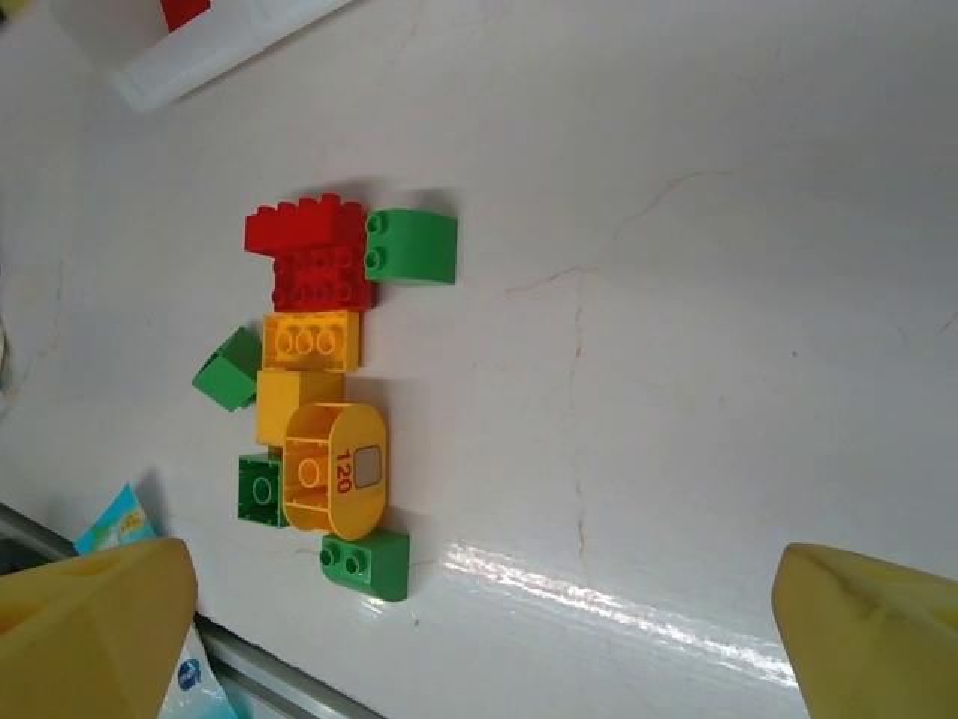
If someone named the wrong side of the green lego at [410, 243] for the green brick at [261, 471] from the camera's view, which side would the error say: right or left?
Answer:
right
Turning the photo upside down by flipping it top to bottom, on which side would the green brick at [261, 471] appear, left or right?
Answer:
left
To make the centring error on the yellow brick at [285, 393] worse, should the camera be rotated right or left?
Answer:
right
